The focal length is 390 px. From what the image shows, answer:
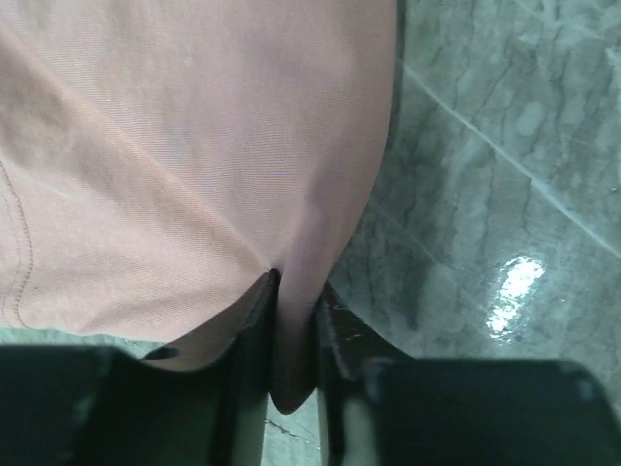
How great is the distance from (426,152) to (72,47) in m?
0.13

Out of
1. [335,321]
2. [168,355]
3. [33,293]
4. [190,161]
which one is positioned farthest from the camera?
[33,293]

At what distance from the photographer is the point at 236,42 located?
0.13 metres

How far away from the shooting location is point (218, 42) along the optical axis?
0.431 ft

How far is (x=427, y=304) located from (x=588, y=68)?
88mm

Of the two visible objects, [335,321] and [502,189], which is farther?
[502,189]

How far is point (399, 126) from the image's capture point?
0.13 m

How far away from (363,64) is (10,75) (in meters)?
0.14

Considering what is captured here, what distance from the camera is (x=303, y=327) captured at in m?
0.12

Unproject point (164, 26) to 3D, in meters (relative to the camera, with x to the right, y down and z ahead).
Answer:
(-0.050, -0.071, 0.134)

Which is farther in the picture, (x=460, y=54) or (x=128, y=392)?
(x=460, y=54)

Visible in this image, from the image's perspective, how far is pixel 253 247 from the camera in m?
0.15

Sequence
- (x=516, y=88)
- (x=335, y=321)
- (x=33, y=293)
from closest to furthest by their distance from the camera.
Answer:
(x=335, y=321) < (x=516, y=88) < (x=33, y=293)

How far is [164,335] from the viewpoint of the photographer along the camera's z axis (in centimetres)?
16.7

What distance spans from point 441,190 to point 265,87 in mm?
69

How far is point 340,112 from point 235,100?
0.04m

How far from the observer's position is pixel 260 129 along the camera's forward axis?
134 mm

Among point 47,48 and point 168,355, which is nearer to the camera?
point 168,355

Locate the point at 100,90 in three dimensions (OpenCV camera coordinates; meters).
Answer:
(-0.077, -0.053, 0.143)

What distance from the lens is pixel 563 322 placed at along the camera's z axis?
0.13 meters

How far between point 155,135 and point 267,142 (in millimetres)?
43

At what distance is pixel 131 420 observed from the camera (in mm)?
37

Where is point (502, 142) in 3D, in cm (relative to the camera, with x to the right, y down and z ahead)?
(6.1, -2.9, 12.4)
